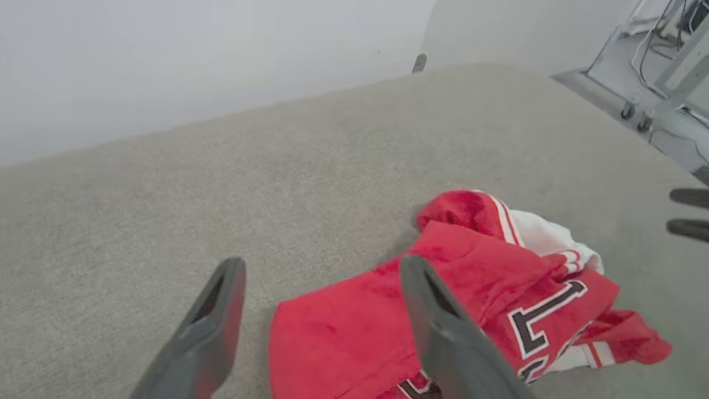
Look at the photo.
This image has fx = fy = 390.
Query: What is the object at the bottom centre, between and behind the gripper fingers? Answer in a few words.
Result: A crumpled red and white jersey
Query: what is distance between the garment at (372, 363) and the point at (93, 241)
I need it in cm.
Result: 22.5
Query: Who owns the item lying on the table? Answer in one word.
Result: Unknown
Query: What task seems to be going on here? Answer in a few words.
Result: Probably folding or picking up clothing
